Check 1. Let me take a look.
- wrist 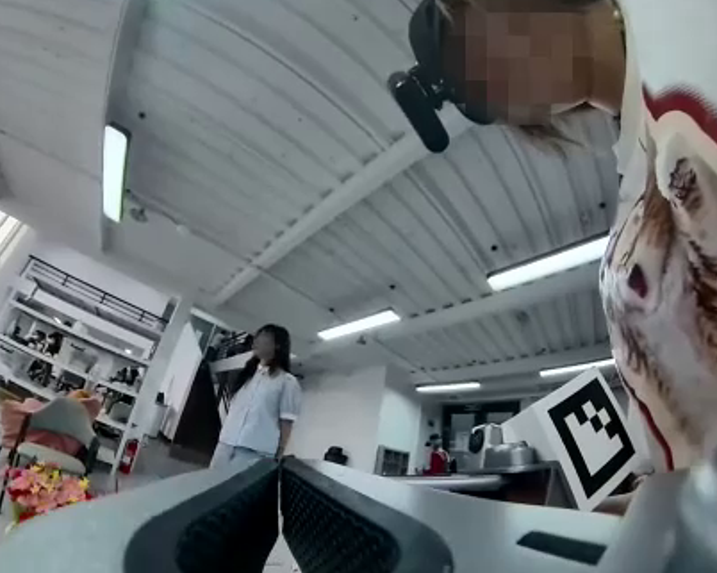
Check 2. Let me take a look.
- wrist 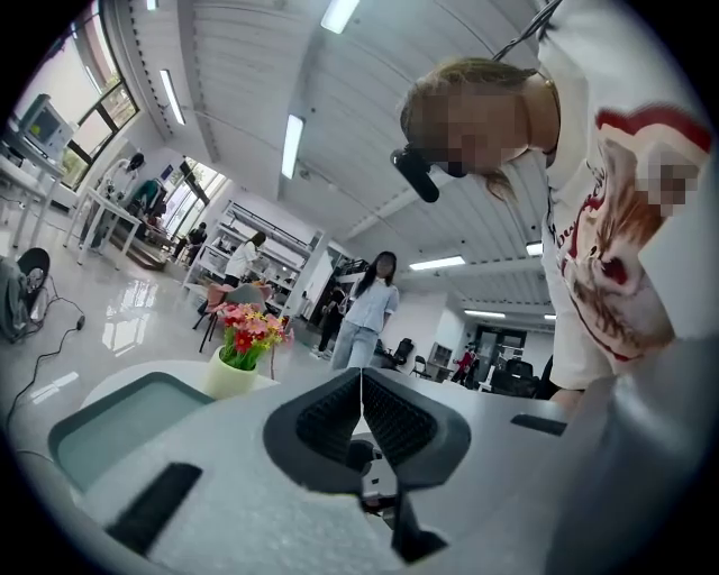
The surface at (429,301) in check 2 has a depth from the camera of 5.12 meters.
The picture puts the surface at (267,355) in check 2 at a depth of 2.11 meters.
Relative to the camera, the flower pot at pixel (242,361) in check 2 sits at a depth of 0.26 meters.
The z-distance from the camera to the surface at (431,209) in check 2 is 2.41 meters.
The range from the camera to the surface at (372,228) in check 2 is 3.59 meters.
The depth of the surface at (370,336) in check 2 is 1.48 meters.
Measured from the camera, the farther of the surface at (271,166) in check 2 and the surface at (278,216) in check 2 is the surface at (278,216) in check 2.
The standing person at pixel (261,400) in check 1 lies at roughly 1.44 meters from the camera.
